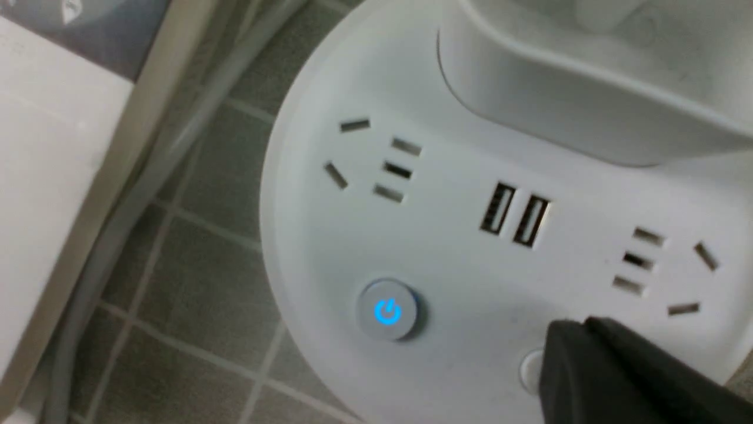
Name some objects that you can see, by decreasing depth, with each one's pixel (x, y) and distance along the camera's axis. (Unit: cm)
1. grey cable: [110, 242], 16.3 cm
2. round white power strip: [418, 247], 14.2 cm

